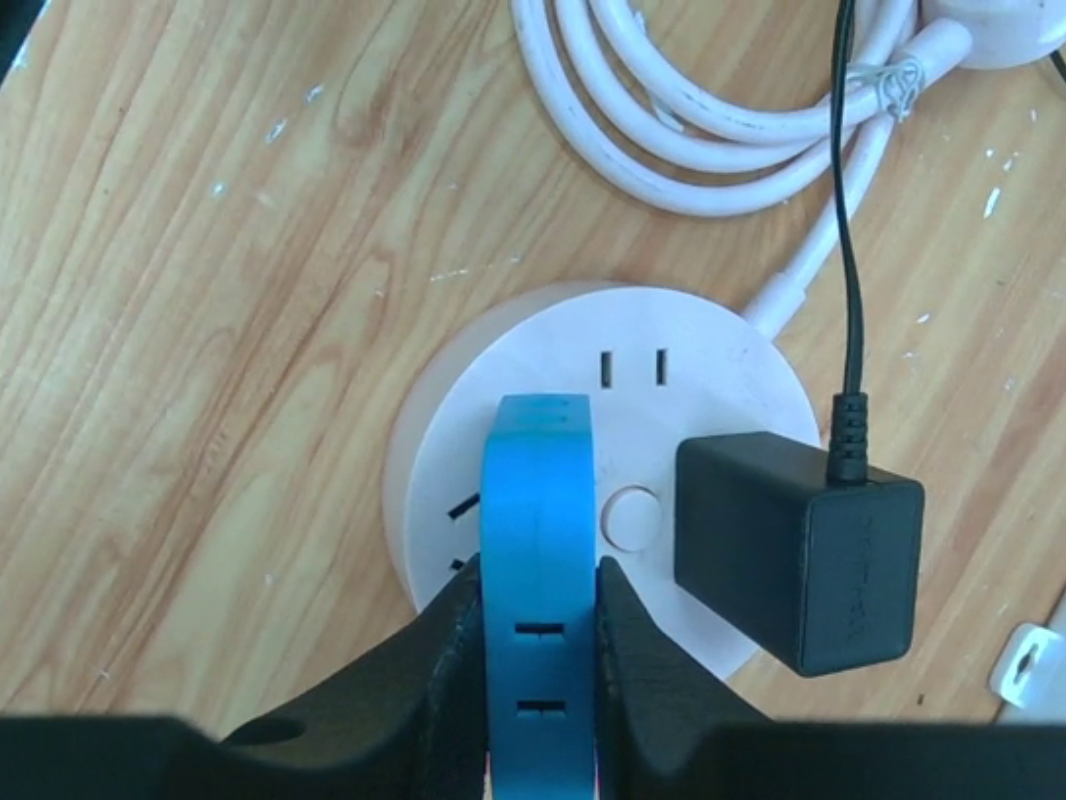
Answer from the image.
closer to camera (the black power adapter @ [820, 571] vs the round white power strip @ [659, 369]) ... the black power adapter
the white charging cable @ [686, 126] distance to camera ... 200 millimetres
